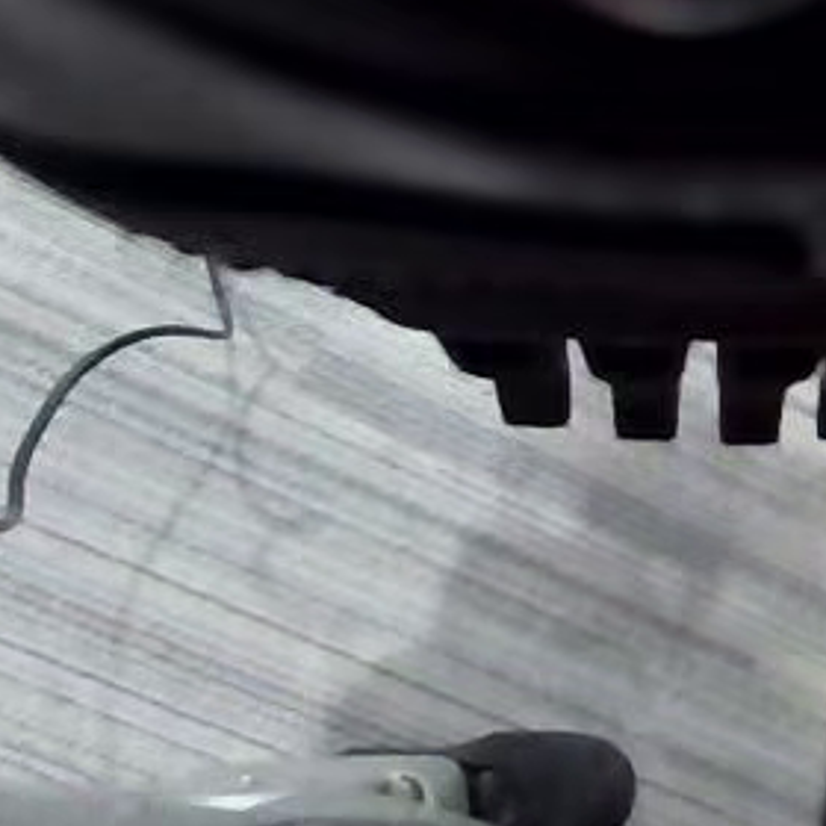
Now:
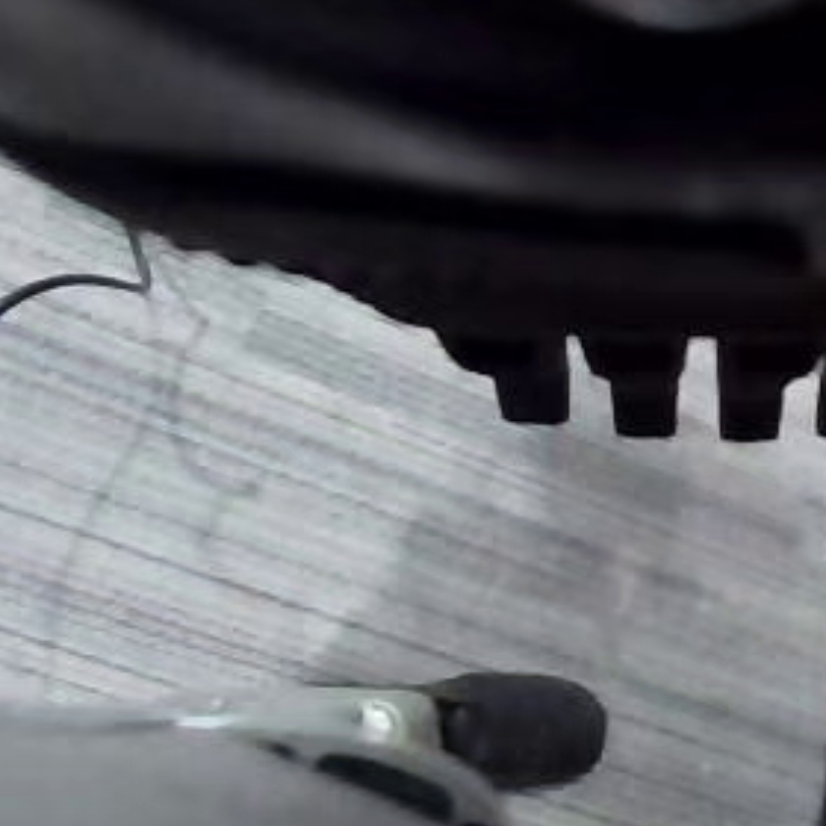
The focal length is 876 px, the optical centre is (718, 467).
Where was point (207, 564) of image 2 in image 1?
[249, 603]
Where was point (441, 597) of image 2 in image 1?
[476, 648]
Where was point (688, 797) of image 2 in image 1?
out of view
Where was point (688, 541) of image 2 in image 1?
[726, 604]
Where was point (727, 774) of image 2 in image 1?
out of view
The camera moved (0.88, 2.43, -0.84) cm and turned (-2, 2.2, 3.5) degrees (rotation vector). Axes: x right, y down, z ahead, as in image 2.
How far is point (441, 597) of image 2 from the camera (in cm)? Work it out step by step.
Same point in image 1: (476, 648)
Lens distortion: small
With the camera's turn undone = (476, 648) rotated by (2, -2.2, -3.5) degrees = (452, 634)
Shift in y = 634 - 597 = 37 px
Pixels from centre = 634 - 467 = 167 px
Depth = (focal length * move down - pixels from centre * move ahead) / shift = (876 * 2.43 - 167 * (-0.84)) / 37 = (2128.68 - (-140.28)) / 37 = 2268.96 / 37 = 61.3 cm
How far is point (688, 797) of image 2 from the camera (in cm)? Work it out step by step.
Same point in image 1: out of view, so can't triangulate
Depth by eye: about 66.0 cm
